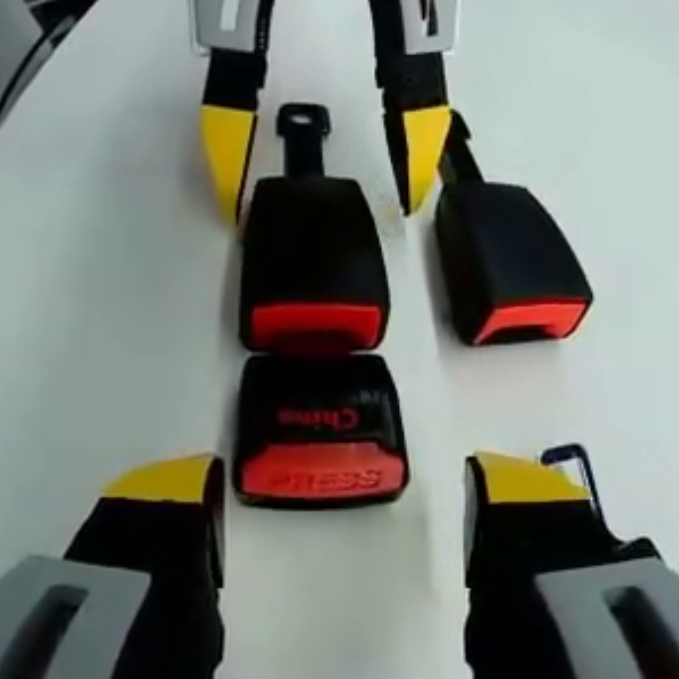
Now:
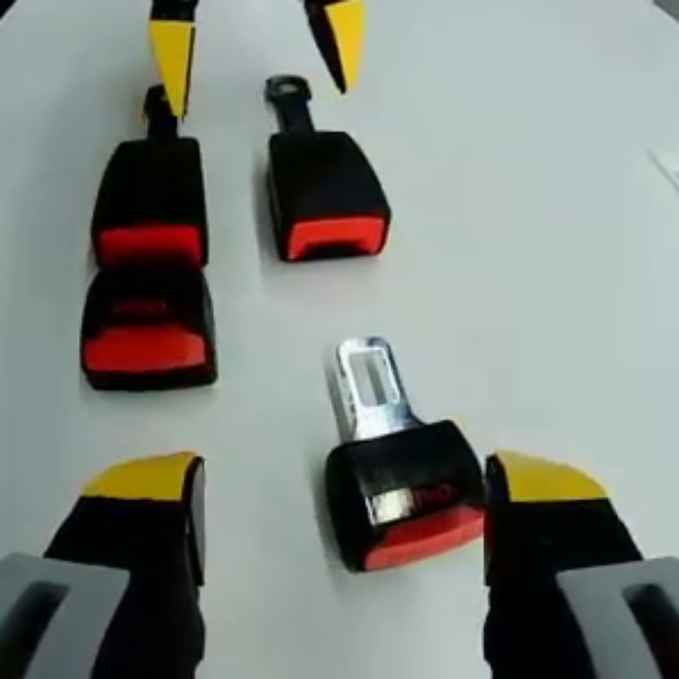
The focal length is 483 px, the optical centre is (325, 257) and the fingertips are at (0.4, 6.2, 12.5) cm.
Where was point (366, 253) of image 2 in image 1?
[552, 337]
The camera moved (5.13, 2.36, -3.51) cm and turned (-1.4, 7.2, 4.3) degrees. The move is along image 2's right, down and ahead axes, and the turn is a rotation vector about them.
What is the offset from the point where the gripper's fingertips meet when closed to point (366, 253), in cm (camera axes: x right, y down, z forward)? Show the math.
In image 1: (552, 337)
Lens distortion: too large to triangulate
Depth ≈ 22.2 cm
Right of the camera = (x - centre x) · depth / focal length = (366 - 325) · 22.2 / 483 = 1.9 cm
Down from the camera = (y - centre y) · depth / focal length = (253 - 257) · 22.2 / 483 = -0.2 cm
From the fingertips = (right, down, depth) - fingertips = (1.9, -0.2, 22.2) - (0.4, 6.2, 12.5) = (1.5, -6.4, 9.7) cm
Would closing now pinch that exact spot? no
